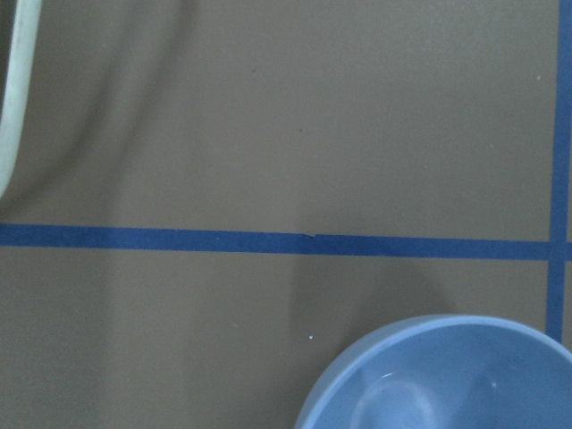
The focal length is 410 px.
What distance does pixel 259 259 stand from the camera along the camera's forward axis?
19.9cm

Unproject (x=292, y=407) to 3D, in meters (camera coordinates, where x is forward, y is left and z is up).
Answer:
(0.203, -0.003, -0.094)

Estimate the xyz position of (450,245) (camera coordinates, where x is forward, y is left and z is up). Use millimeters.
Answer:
(211, -83, -15)

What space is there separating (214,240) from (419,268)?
103 mm

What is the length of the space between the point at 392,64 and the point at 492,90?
0.054 m

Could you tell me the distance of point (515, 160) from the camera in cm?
21.4

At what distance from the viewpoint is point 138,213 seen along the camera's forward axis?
19.0 centimetres

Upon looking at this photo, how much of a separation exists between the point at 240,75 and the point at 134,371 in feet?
0.480

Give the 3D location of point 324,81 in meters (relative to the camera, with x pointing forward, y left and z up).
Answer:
(0.200, -0.019, 0.065)

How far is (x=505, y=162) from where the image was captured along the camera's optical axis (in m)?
0.214

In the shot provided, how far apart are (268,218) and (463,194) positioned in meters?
0.100

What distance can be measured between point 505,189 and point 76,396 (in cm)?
23.1

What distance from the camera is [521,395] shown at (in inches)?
7.26

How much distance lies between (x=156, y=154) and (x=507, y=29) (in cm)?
18.6

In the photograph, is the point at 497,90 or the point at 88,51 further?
the point at 497,90

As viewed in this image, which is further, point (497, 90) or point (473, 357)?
point (497, 90)

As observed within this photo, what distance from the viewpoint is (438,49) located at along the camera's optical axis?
0.679 feet

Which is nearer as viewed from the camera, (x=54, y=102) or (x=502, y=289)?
(x=54, y=102)

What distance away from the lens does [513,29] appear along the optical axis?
0.212 metres

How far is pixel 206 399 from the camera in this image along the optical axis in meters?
0.197

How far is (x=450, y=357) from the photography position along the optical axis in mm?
191
